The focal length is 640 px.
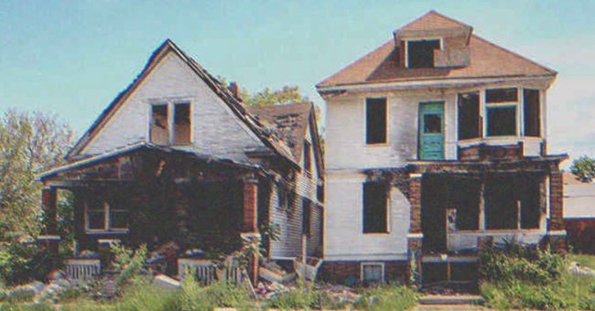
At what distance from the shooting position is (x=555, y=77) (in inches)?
763

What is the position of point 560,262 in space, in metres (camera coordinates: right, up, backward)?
(6.94, -2.84, -16.75)

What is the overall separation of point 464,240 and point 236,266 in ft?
24.0

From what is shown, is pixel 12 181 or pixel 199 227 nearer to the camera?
pixel 199 227

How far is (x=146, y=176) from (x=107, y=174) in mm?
1406

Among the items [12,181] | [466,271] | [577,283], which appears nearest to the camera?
[577,283]

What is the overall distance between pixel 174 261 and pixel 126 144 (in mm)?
5945

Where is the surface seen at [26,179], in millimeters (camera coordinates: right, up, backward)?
(-17545, -1568, -41062)

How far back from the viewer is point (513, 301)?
15062 mm

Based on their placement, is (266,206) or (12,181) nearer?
(266,206)

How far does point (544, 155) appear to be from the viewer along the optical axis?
18766 mm

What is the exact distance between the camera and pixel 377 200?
68.7 feet

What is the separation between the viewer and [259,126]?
23.5m

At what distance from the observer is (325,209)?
2092 cm

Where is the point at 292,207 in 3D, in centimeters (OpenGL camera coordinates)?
(-20, -203, -2492)

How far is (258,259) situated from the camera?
18297 mm

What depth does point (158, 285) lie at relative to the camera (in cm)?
1620

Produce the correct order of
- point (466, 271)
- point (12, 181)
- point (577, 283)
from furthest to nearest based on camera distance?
point (12, 181) > point (466, 271) > point (577, 283)

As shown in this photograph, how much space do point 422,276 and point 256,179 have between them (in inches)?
232

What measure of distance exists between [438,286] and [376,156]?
476 centimetres

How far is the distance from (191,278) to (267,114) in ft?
46.1

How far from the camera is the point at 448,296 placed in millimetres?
16625
